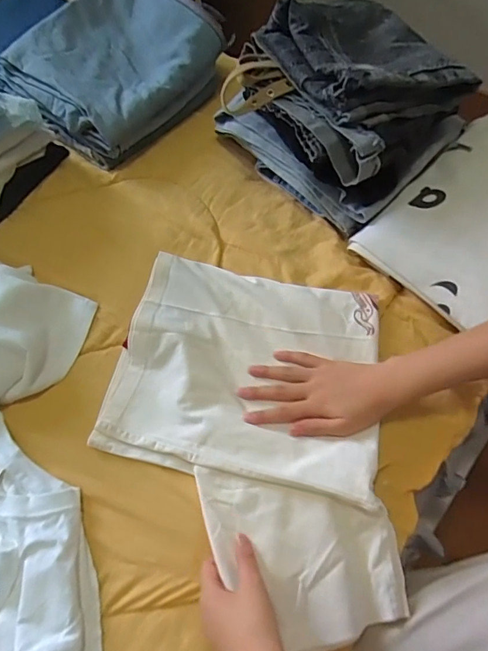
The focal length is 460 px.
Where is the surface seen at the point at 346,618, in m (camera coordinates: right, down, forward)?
(0.093, 0.267, 0.424)

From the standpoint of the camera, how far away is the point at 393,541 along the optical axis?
0.44 m

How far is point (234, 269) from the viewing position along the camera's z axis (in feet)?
2.02

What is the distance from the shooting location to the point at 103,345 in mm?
560

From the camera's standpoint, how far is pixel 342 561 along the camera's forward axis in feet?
1.42

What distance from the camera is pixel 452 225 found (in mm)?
535

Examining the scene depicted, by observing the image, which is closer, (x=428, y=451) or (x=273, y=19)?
(x=428, y=451)

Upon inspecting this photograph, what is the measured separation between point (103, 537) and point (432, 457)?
0.35m

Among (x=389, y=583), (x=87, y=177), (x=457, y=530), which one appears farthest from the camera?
(x=457, y=530)

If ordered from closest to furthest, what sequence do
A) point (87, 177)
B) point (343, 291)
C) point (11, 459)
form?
1. point (11, 459)
2. point (343, 291)
3. point (87, 177)

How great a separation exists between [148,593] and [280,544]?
0.13 meters

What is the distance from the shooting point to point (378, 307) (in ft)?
1.79

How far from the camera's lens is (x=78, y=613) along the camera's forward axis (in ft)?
1.34

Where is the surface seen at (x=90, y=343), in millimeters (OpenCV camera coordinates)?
(-186, 22, 559)

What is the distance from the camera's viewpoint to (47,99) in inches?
26.40

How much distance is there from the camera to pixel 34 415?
0.52 metres

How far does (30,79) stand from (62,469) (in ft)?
1.87

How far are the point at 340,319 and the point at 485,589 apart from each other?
0.29 meters

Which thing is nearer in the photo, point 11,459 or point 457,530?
point 11,459

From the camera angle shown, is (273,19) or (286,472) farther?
(273,19)

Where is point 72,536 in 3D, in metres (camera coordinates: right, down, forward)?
(-0.165, 0.202, 0.440)

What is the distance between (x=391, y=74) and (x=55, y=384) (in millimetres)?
510

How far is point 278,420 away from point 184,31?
0.59 m
